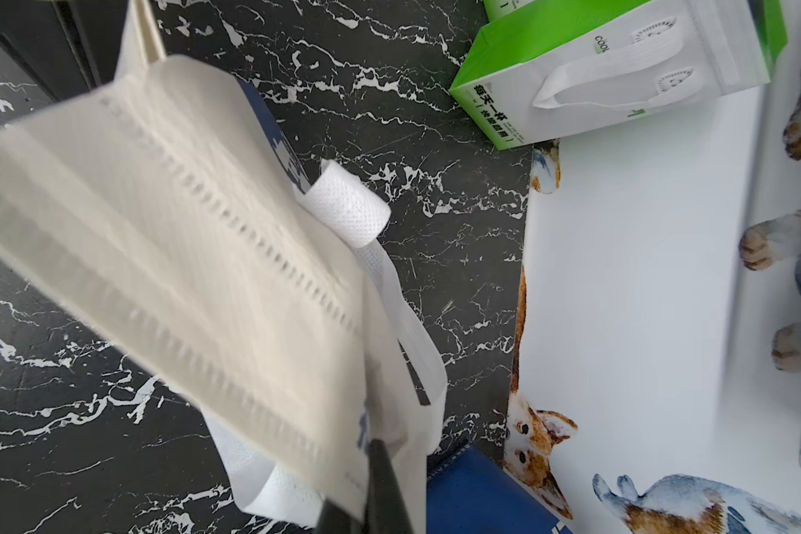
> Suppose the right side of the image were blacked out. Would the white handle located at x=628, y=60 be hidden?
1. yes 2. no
1
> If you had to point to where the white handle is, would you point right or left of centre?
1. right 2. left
1
